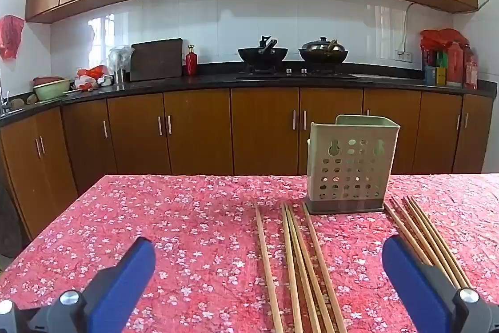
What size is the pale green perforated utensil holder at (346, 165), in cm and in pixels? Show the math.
Actual span ≈ 13.4 cm
Edge pixels: (351, 200), (354, 115)
Apparent span = sqrt((354 - 351)^2 + (200 - 115)^2) = 85 px
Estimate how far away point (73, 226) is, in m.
0.35
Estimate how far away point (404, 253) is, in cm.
9.1
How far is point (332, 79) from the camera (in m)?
1.43
